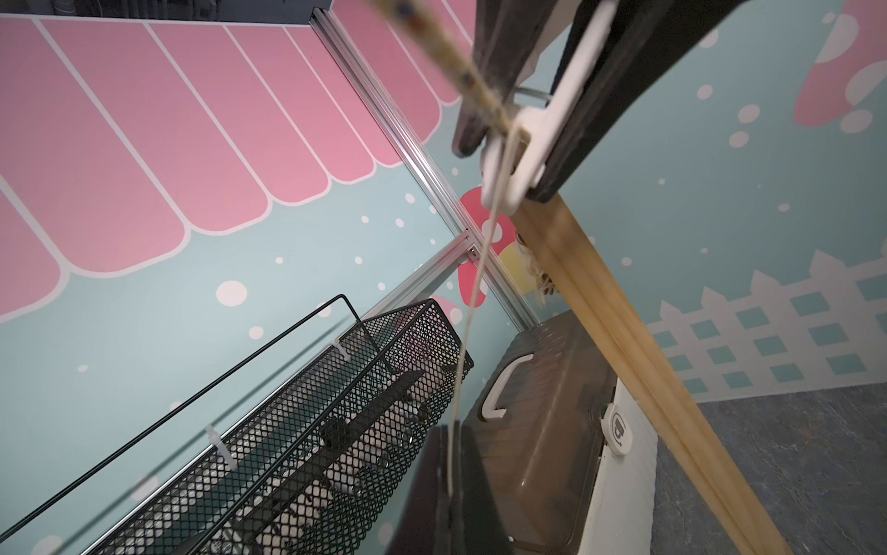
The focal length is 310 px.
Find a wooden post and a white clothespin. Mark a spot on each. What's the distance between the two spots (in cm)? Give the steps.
Wooden post: pixel (660, 401), depth ≈ 18.6 cm
White clothespin: pixel (543, 122), depth ≈ 8.7 cm
Offset across the image ≈ 15.1 cm
Depth offset = 18.6 − 8.7 = 9.9 cm
Distance = √(offset across the image² + depth offset²) = √(15.1² + 9.9²) = 18.1 cm
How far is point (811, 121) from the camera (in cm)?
34.5
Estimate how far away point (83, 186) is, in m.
0.329
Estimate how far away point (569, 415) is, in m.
0.381
